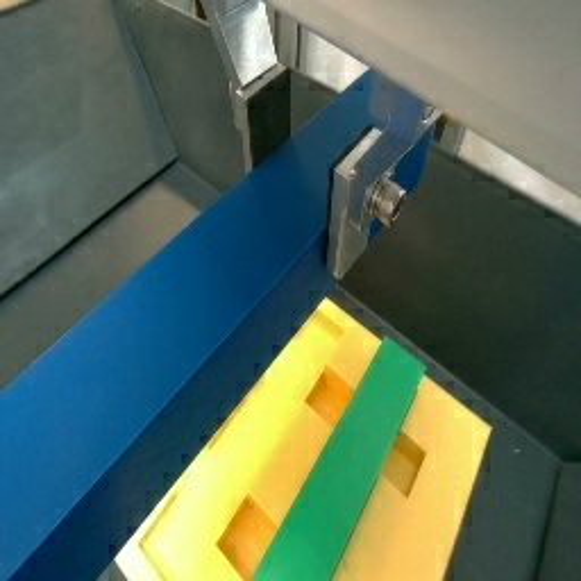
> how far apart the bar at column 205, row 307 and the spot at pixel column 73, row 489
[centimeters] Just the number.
4.8
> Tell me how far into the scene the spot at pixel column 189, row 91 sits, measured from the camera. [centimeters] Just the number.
46.2
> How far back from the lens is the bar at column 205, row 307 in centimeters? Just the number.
10.8
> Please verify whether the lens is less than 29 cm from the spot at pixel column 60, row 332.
no
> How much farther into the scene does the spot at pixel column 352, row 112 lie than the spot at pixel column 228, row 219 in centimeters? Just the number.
2.8
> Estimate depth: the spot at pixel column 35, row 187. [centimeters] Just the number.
42.1
